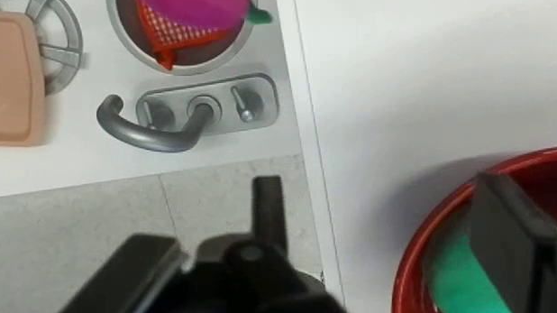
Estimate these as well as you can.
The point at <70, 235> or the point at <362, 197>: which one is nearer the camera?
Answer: point at <362, 197>
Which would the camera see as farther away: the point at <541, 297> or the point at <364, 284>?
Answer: point at <364, 284>
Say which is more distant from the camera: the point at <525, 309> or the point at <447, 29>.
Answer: point at <447, 29>
